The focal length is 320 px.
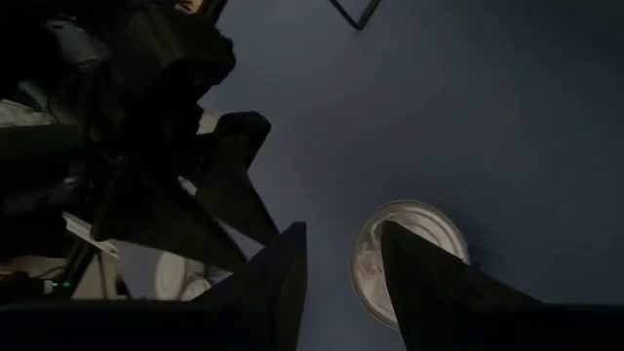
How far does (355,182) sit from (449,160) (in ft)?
0.287

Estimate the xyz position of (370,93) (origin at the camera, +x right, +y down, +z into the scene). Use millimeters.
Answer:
(57, -85, 317)

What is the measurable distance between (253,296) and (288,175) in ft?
0.996

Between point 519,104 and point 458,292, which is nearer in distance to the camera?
point 458,292

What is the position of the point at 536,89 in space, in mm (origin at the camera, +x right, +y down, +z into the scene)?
(160, -63, 224)

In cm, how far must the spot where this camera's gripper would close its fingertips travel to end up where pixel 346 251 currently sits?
18.5

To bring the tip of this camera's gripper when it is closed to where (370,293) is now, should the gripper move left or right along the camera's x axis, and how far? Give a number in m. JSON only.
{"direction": "right", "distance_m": 0.030}

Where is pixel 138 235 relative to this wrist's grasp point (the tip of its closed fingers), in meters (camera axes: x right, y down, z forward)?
(-0.107, 0.014, 0.065)

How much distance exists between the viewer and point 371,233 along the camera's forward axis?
245 millimetres

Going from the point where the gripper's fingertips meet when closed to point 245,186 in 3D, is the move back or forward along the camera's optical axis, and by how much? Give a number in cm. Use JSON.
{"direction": "forward", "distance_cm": 10.0}

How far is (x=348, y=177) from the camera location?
30.7cm

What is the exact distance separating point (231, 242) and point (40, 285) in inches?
30.86

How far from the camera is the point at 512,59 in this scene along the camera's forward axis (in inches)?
9.43

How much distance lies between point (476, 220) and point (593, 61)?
12.9 cm

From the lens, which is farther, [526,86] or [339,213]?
[339,213]

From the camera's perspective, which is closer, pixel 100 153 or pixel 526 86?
pixel 100 153

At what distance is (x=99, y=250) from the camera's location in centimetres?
66.7

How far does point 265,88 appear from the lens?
0.431 metres

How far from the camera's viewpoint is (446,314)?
0.210 ft

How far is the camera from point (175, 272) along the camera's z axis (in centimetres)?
39.6

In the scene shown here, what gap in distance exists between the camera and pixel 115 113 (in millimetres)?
169

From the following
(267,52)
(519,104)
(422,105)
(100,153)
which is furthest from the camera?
(267,52)

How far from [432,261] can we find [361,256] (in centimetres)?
17.2

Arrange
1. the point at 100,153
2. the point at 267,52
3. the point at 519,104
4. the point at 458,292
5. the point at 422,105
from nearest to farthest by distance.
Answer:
1. the point at 458,292
2. the point at 100,153
3. the point at 519,104
4. the point at 422,105
5. the point at 267,52

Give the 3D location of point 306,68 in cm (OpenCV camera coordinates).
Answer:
(-0.9, -13.4, 38.8)

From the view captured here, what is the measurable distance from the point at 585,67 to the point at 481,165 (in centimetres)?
8.9

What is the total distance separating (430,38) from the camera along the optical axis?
29.0 centimetres
